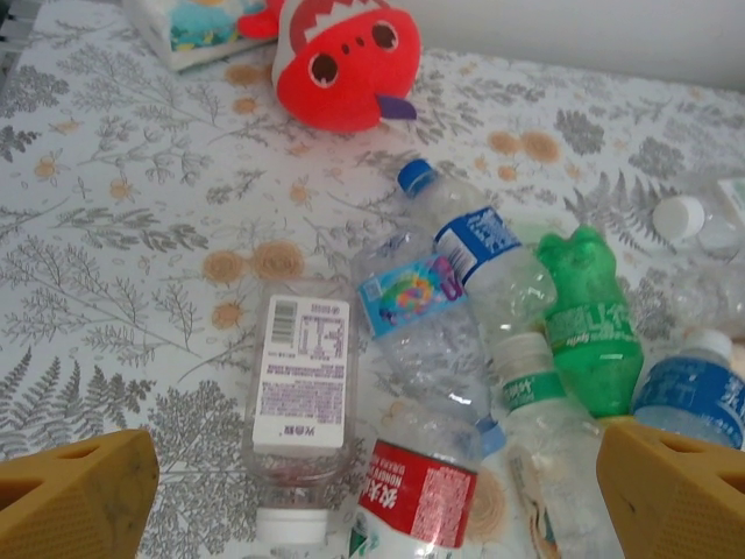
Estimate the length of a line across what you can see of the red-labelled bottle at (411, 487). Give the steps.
Physical span ≈ 5.8 cm
Endpoints: (366, 477), (471, 500)
Span in pixels = √((471 − 366)² + (500 − 477)²) = 107 px
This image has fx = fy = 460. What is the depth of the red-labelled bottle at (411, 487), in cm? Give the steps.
Depth = focal length × physical span ÷ span in pixels = 460 × 5.8 ÷ 107 = 24.9 cm
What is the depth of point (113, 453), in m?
0.08
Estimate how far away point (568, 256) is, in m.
0.35
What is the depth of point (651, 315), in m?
0.40
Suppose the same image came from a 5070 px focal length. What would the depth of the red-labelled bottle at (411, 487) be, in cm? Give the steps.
Depth = focal length × physical span ÷ span in pixels = 5070 × 5.8 ÷ 107 = 274.8 cm
